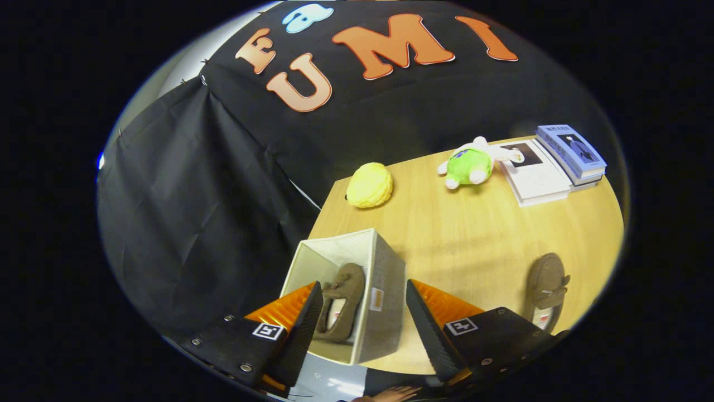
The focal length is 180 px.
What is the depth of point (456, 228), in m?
0.401
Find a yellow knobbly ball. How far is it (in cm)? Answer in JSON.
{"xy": [370, 185], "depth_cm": 54.6}
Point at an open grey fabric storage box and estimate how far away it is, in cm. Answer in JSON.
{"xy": [385, 280], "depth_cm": 27.4}
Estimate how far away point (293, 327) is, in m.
0.075
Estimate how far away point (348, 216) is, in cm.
65.1
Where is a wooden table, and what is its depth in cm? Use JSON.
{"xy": [474, 246], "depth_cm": 34.2}
